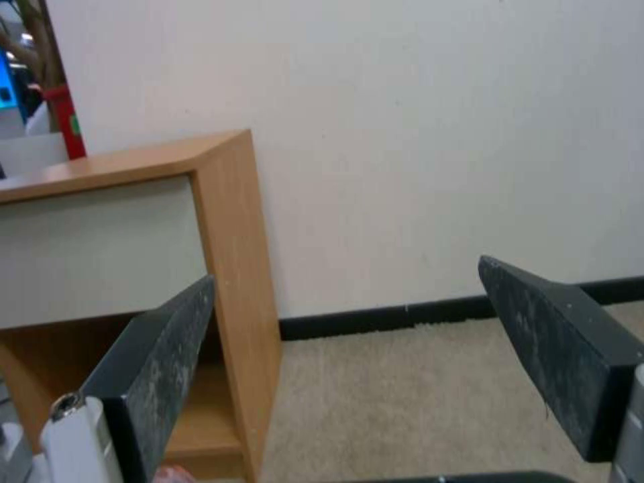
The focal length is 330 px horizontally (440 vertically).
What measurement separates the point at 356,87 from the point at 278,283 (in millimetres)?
434

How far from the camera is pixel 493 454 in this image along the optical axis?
0.580 metres

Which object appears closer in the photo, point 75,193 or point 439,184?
point 75,193

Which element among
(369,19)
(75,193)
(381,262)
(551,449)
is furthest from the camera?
(381,262)

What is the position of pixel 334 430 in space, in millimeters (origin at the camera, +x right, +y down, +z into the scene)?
(21, 283, 660)

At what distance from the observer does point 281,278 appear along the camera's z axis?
906mm

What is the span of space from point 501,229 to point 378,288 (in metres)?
0.345

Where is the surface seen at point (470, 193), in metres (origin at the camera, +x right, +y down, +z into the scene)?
(0.375, -0.096, 0.835)

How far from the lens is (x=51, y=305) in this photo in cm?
51.3

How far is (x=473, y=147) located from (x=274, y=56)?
0.505 m

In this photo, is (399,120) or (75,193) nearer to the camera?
(75,193)

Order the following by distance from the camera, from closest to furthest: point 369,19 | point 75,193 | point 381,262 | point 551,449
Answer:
1. point 75,193
2. point 551,449
3. point 369,19
4. point 381,262

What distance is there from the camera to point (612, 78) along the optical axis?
29.56 inches

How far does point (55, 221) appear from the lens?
0.468 m

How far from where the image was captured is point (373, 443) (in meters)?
0.628

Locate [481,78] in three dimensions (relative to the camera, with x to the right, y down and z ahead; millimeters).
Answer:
(366, -286, 754)

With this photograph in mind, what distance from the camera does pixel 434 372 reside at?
29.72 inches

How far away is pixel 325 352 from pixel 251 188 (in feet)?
1.217

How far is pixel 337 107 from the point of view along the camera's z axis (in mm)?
774

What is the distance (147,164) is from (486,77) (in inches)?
28.31

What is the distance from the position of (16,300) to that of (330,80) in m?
0.657

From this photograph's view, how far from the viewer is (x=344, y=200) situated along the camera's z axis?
842 mm

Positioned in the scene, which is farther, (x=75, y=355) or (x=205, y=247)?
(x=75, y=355)
